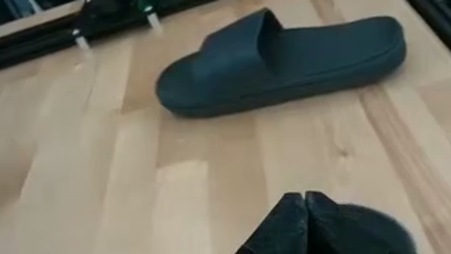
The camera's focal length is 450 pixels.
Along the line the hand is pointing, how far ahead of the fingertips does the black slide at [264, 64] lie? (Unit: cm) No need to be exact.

Roughly 29 cm.

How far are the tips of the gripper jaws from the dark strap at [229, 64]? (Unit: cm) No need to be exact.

30 cm away.

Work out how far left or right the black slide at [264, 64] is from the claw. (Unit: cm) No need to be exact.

It's 1 cm to the left.

